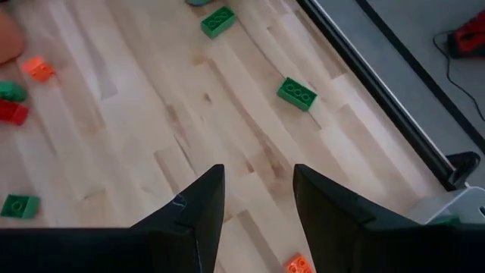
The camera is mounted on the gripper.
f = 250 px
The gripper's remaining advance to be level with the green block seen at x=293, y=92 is 33.9 centimeters.
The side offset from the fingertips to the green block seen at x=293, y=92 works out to 8.1 centimeters right.
